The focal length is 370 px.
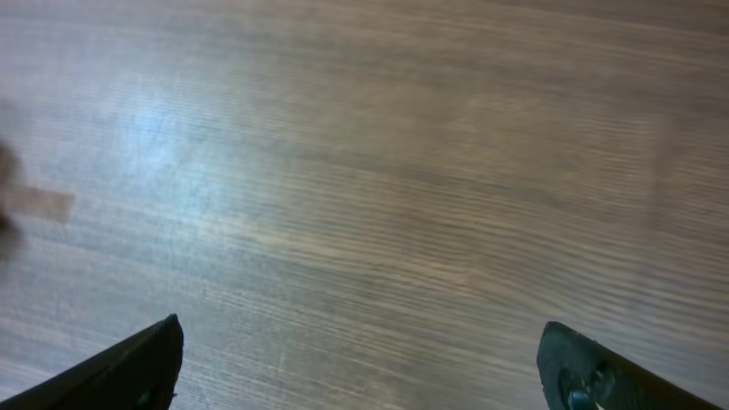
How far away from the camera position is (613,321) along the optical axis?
0.529ft

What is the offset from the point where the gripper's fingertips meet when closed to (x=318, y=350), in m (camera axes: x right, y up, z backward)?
(-0.020, -0.034, -0.078)

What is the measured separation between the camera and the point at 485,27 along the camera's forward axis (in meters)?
0.191

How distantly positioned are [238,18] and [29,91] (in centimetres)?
13.1

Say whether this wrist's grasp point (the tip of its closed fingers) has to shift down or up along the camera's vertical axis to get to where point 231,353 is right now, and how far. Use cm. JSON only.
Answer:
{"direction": "down", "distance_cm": 3.7}

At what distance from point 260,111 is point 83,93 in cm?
10.7

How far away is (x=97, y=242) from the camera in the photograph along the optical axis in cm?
19.5

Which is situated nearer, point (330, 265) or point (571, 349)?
point (571, 349)

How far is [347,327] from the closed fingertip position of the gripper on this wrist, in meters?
0.082

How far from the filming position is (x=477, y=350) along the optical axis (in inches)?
6.51

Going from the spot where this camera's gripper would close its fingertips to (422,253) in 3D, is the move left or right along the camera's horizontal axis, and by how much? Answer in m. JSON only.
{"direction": "right", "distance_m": 0.029}

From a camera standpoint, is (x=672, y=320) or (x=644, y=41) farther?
(x=644, y=41)

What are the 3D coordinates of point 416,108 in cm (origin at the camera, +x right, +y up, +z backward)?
(2.8, 4.8, -18.7)

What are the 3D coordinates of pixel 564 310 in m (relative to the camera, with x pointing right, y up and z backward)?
(0.091, -0.048, -0.164)

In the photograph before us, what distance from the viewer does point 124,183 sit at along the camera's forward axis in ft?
0.650

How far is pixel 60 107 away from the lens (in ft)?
0.690

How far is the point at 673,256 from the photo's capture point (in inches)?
6.42

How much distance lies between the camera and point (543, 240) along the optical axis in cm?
17.0

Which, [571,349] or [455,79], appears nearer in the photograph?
[571,349]

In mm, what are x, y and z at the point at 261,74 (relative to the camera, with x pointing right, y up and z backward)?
(-54, 70, -200)

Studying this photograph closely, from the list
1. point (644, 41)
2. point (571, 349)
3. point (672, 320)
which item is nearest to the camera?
point (571, 349)

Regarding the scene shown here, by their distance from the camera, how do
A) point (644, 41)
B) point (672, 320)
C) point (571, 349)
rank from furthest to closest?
1. point (644, 41)
2. point (672, 320)
3. point (571, 349)

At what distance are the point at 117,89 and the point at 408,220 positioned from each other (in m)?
0.179

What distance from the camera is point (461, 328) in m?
0.168

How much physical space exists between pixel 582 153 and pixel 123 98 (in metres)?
0.244

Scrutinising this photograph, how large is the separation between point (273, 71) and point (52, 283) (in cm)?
16.3

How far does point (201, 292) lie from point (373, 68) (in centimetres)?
14.4
